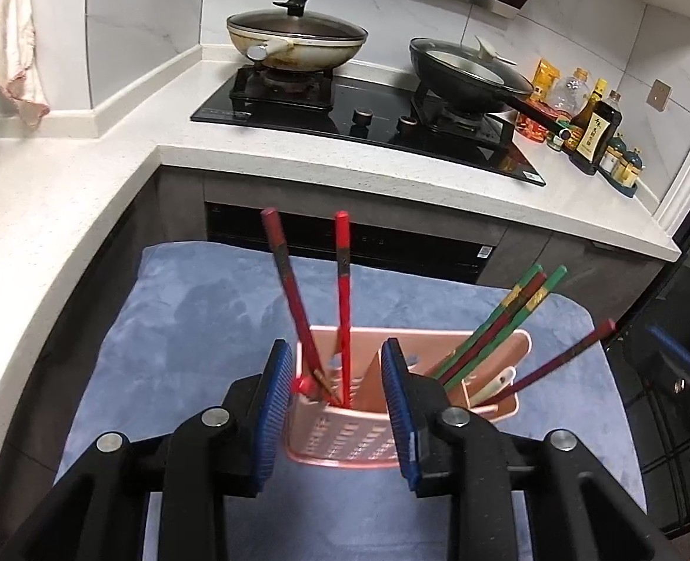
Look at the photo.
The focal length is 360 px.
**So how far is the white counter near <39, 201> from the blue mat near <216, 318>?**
33.2 centimeters.

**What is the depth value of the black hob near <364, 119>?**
65.8 centimeters.

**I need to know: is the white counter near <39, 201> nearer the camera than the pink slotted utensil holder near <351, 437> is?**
No.

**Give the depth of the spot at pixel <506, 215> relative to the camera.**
63.9 centimeters.

